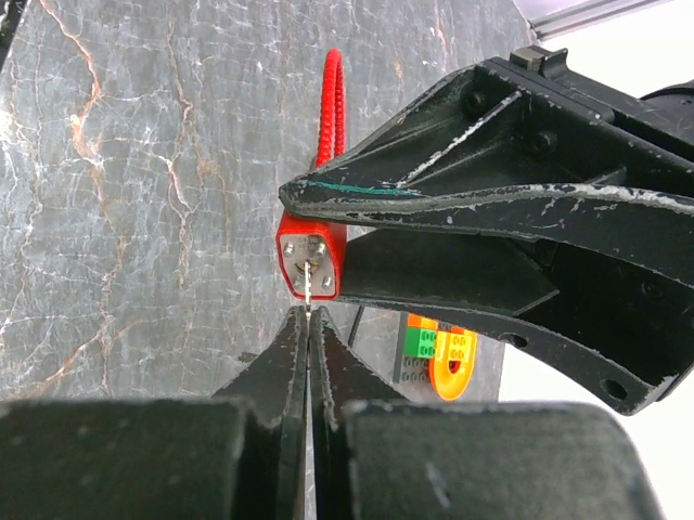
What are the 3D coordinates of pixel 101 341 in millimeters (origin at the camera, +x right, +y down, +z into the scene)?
(-159, 53, 293)

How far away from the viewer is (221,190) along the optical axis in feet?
1.180

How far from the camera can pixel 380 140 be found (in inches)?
6.17

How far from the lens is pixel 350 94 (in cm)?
46.9

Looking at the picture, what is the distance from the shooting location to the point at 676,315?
138 mm

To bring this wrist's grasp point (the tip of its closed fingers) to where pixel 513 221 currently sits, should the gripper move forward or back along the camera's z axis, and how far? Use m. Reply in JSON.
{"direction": "back", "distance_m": 0.019}

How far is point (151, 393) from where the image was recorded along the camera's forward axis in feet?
1.043

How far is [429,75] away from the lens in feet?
1.888

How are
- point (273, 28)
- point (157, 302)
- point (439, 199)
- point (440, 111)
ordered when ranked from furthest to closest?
point (273, 28)
point (157, 302)
point (440, 111)
point (439, 199)

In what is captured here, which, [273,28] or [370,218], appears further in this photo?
[273,28]

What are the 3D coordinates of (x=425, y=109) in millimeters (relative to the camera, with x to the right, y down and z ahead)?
(26, -50, 160)

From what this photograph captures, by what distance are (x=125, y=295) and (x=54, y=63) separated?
5.89 inches

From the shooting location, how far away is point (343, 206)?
5.53 inches

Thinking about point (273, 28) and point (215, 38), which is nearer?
point (215, 38)

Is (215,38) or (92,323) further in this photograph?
(215,38)

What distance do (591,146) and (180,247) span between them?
0.276 meters

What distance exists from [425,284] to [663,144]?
7.9cm

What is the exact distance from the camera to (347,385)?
8.4 centimetres

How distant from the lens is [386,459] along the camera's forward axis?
32 millimetres

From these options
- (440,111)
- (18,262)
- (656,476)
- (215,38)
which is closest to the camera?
(440,111)

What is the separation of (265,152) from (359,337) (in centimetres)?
21.0

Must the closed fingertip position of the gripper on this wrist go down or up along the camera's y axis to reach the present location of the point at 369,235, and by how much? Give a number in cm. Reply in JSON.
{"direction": "up", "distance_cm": 2.7}

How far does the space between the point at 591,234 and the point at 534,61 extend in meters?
0.065

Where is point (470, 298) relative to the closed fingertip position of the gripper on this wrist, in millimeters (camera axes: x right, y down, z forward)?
(54, -4, 14)

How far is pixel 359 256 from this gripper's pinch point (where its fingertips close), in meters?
0.039

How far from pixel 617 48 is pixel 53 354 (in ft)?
2.985

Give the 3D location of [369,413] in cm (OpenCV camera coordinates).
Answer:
(0.2, 1.1, 3.4)
